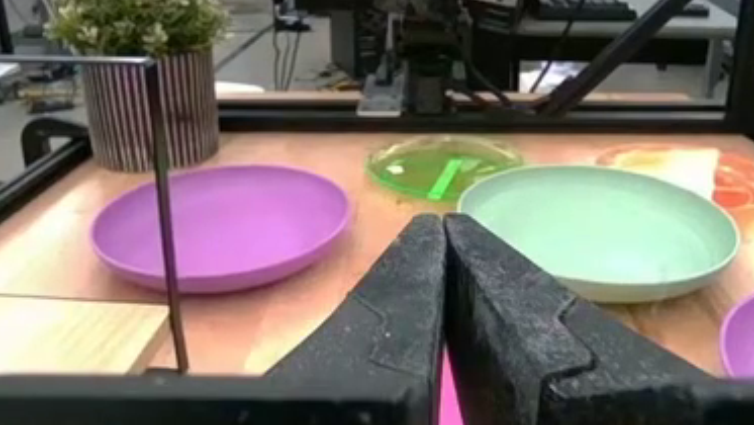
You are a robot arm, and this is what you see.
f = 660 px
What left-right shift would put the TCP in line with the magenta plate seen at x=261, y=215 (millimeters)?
Best guess: 114 millimeters to the left.
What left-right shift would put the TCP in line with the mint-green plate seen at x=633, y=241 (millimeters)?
Best guess: 176 millimeters to the right.
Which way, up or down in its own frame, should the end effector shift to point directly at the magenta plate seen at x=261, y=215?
The gripper should go down.
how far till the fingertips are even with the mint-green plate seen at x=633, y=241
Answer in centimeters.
Around 34.2 centimeters forward.
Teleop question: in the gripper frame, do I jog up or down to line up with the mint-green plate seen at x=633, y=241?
Move the gripper down.
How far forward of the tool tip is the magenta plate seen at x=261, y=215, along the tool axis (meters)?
Looks like 0.391 meters.
